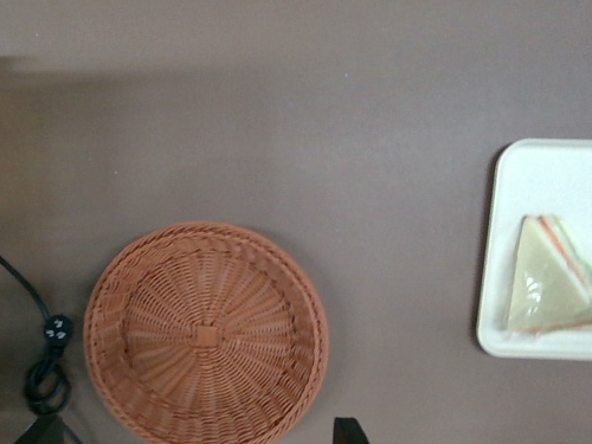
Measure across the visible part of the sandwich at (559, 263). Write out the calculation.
Actual size ~ 14.0 cm
Edge pixels: (559, 219), (559, 330)
Apparent size = 330 - 219 = 111 px
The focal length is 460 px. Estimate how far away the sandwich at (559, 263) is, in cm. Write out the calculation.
Depth = focal length * actual size / apparent size = 460 * 14.0 / 111 = 58.0 cm
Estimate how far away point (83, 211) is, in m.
0.58
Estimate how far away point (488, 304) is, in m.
0.57
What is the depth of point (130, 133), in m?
0.56
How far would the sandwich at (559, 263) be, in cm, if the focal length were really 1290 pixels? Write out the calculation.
Depth = focal length * actual size / apparent size = 1290 * 14.0 / 111 = 162.7 cm
